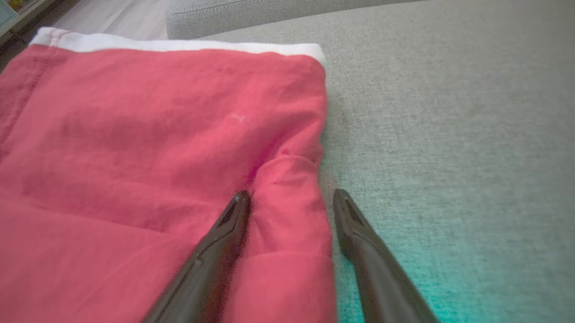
Given 0.057 metres, is the folded garment at pixel (157, 134) nearer the camera than that? Reply YES or NO.
=> NO
the camera and the surface at (78, 109) more than 0.062 metres apart? Reply YES or NO.
=> YES
Can you tell how far the surface at (250, 67) is from the camera (m)? Round it.
=> 0.11
Note to self: check how much farther the surface at (477, 40) is from the camera than the surface at (201, 179). I need it in m. Round it.
=> 0.05
